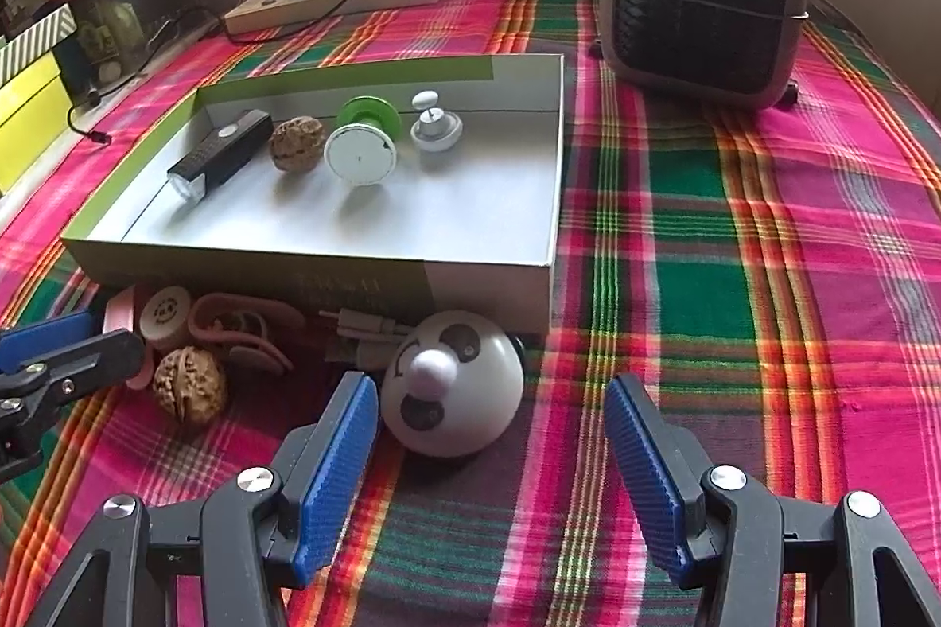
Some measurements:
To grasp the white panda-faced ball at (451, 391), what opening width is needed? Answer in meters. 0.038
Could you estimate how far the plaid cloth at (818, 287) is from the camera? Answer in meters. 0.162
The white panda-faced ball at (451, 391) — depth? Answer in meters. 0.132
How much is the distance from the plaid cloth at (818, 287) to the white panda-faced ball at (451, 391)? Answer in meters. 0.147
